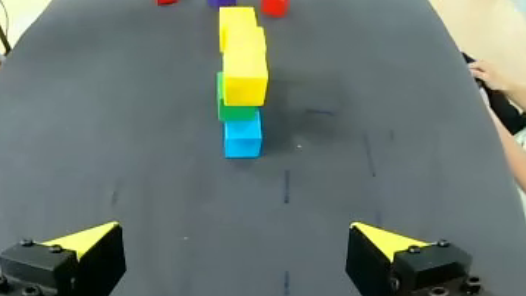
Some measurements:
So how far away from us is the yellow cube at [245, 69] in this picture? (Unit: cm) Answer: Roughly 21.5 cm
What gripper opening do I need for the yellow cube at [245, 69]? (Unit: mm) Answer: Roughly 30 mm
